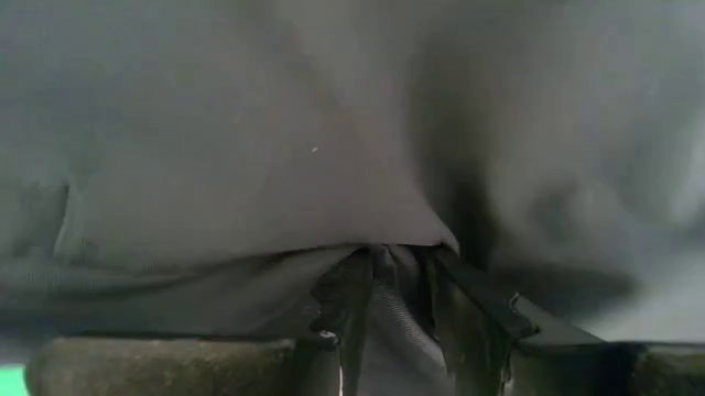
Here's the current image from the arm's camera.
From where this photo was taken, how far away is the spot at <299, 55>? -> 9.1cm.
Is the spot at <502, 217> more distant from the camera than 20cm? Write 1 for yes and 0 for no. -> 0
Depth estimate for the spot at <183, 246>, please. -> 9.7cm.
